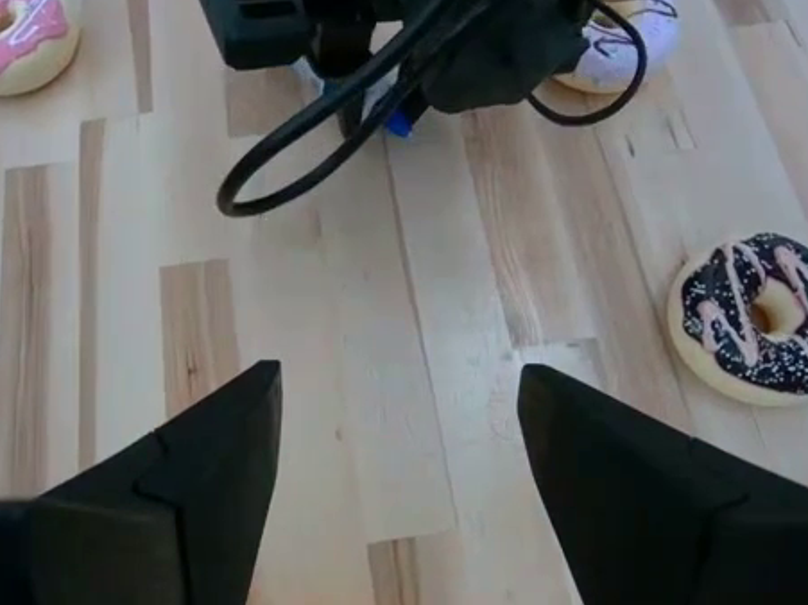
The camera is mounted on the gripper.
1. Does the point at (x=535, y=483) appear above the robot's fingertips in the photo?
No.
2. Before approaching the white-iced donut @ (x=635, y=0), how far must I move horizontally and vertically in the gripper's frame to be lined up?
In gripper coordinates, pointing the fingers straight at the white-iced donut @ (x=635, y=0) calls for a shift of 15 cm to the right and 9 cm up.
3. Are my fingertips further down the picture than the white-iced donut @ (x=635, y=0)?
Yes.
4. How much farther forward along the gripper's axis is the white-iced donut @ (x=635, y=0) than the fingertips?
In the pointing direction, the distance still to close between the jaws and the white-iced donut @ (x=635, y=0) is 27 cm.
